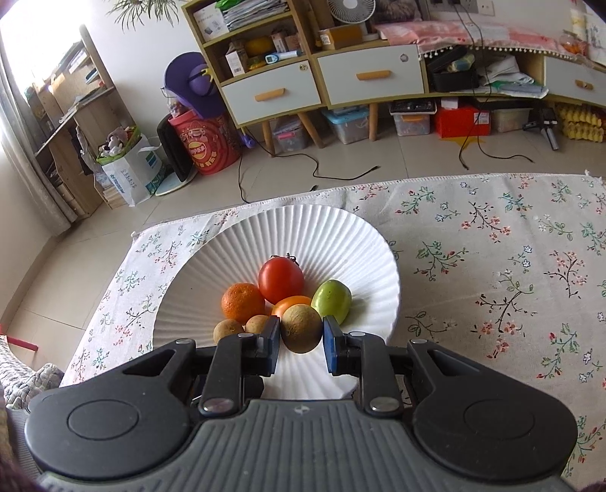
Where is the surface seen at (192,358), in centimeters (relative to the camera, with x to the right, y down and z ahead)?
(-3.6, 3.3, 8.4)

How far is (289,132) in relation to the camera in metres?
1.10

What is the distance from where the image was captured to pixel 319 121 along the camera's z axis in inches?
42.54

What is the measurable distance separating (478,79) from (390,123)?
434mm

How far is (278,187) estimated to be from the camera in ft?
3.35

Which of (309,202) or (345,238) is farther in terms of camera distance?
(309,202)

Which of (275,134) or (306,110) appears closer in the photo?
(306,110)

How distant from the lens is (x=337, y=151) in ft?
3.53

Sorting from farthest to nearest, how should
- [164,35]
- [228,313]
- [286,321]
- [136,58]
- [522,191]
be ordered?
[136,58]
[164,35]
[522,191]
[228,313]
[286,321]

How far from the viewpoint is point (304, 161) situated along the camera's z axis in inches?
42.81

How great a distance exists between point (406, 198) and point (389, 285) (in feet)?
0.48

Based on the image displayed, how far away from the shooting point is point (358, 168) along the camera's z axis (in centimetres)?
95.6

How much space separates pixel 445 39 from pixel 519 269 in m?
0.92

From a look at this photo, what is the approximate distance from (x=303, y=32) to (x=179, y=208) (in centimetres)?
89.9

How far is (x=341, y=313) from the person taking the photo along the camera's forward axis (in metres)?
0.19

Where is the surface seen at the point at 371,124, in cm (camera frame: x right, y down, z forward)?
(27.9, -52.4, 99.9)

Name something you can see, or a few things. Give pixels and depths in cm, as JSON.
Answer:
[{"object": "green fruit", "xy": [331, 301], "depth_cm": 18.6}, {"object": "red tomato", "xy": [281, 280], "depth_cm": 22.2}, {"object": "floral cloth", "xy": [492, 265], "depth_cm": 20.9}, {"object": "white ribbed plate", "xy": [340, 242], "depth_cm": 23.8}, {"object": "mandarin", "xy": [242, 305], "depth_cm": 22.2}]

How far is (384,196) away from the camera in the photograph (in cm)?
30.1
